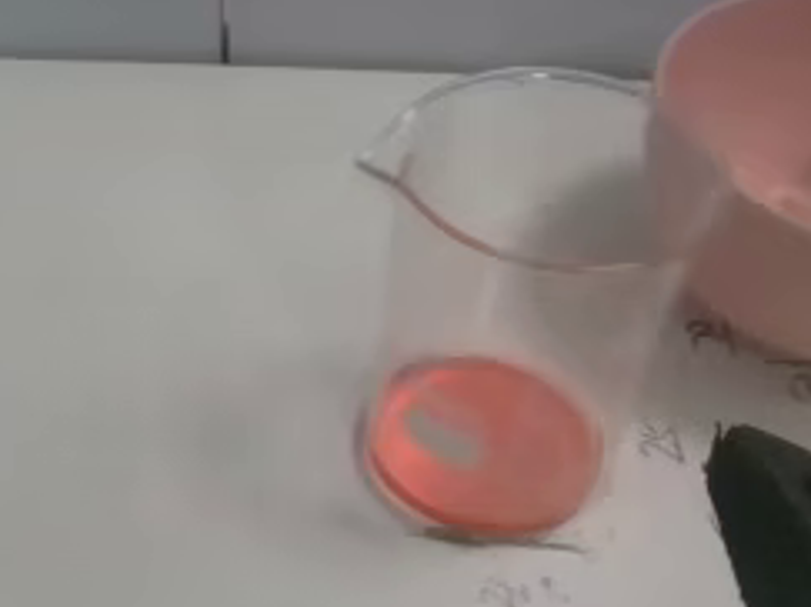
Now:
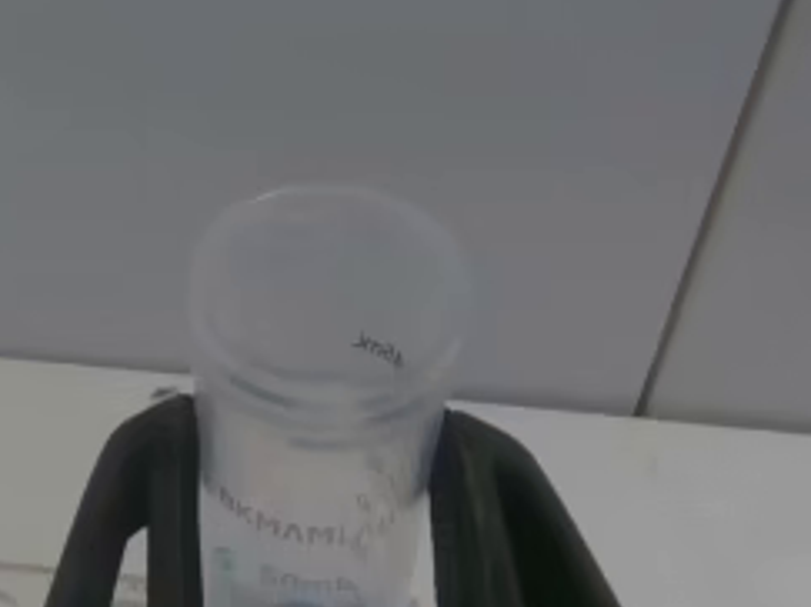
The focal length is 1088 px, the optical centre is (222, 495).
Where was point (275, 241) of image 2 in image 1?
out of view
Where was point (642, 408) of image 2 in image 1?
[224, 56]
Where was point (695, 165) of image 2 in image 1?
out of view
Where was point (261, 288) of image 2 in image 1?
out of view
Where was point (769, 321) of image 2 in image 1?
out of view
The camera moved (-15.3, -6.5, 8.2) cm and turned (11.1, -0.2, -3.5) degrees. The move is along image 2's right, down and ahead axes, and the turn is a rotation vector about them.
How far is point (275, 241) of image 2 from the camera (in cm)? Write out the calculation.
Same point in image 1: out of view, so can't triangulate
Depth by eye ≈ 12.5 cm
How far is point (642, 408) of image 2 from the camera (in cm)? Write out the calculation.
Same point in image 1: (224, 56)
Lens distortion: small
Without the rotation = (224, 56) rotated by (-11.1, 0.2, 3.5) degrees = (247, 287)
Disparity in x = 247 - 642 = -395 px
Pixels from centre = 247 - 222 = 25 px
Depth = (focal length × move right - pixels from centre × move ahead) / disparity = (1088 × (-15.3) - 25 × 8.2) / (-395) = (-16646.4 - 205) / (-395) = -16851.4 / (-395) = 42.7 cm
